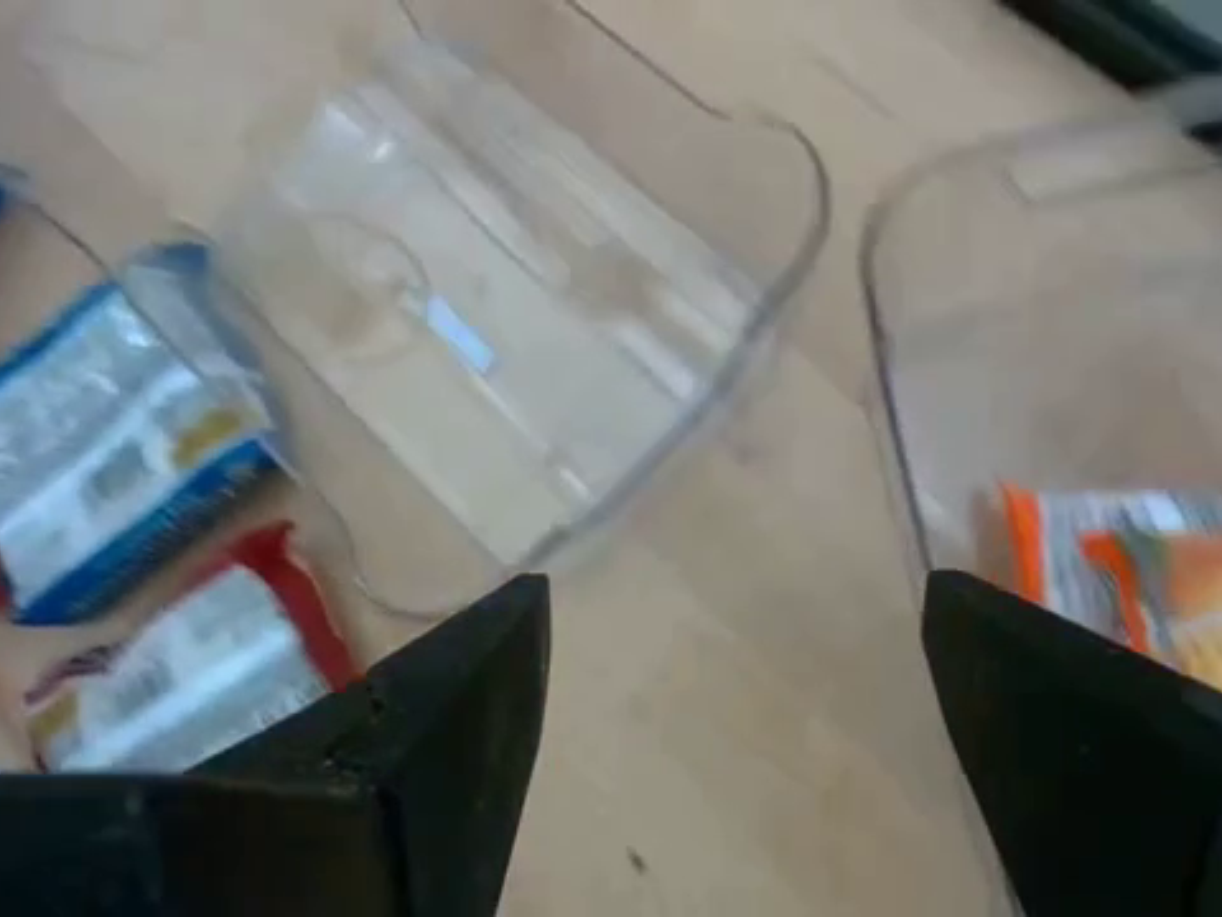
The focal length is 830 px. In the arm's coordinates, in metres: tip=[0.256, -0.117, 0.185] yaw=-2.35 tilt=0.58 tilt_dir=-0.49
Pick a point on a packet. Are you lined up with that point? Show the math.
Packet: pixel (146, 701)
Going straight down, the gripper lands at: (783, 613)
Error right in the picture: about -0.222 m
Error up in the picture: about -0.031 m
Picture right, in the arm's axes = (cos(yaw), sin(yaw)) = (cos(-2.35), sin(-2.35)) = (-0.703, -0.711)
Picture up, in the arm's axes = (-sin(yaw), cos(yaw)) = (0.711, -0.703)
Move = error right * picture right + error up * picture up = -0.222 * (-0.703, -0.711) + (-0.031) * (0.711, -0.703) = (0.134, 0.180) m
New position = tip + move = (0.256, -0.117) + (0.134, 0.180) = (0.390, 0.063) m
Distance to move = sqrt(0.134^2 + 0.180^2) = 0.224 m
Lined up (within 0.02 m)? 0.224 >= 0.02, so no
